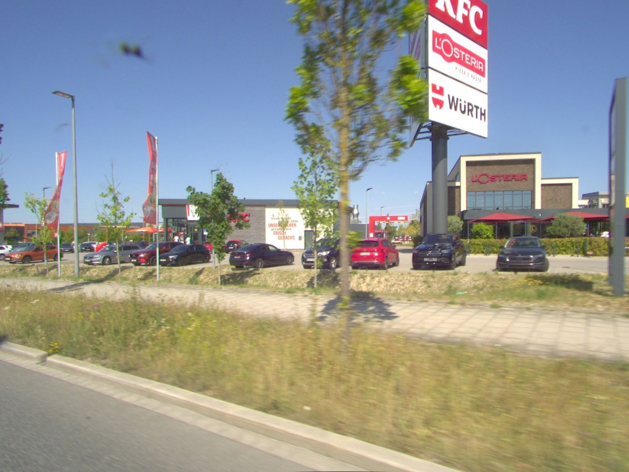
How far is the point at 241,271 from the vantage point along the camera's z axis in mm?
22300

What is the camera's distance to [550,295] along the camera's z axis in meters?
7.92

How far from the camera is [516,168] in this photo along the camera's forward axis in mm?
39127

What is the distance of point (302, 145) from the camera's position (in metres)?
4.73

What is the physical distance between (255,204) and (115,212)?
2760 centimetres

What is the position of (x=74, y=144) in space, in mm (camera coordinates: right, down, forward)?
(-9625, -3539, 16333)

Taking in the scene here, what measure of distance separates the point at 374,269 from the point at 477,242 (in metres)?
12.5

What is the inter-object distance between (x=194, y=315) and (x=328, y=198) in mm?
9117

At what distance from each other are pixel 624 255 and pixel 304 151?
23.7ft

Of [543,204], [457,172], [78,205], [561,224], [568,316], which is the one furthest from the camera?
[457,172]

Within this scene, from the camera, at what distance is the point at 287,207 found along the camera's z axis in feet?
158

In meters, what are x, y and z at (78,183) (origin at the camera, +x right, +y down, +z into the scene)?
(-9.58, -2.05, 16.47)

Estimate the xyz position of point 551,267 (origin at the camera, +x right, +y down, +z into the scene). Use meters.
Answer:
(11.68, 1.49, 18.27)

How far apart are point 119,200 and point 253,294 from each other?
14.7 m

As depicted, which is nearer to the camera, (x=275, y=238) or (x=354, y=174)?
(x=354, y=174)

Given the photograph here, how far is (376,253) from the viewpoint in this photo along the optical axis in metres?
18.8

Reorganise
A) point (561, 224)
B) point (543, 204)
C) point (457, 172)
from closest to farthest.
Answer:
point (561, 224)
point (543, 204)
point (457, 172)

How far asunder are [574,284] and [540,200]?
32.5 m

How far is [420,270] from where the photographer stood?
18482 millimetres

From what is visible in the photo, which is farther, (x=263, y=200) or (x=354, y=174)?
(x=263, y=200)

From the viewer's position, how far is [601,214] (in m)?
33.4

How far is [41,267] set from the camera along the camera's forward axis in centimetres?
3089

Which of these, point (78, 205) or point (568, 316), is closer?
point (568, 316)
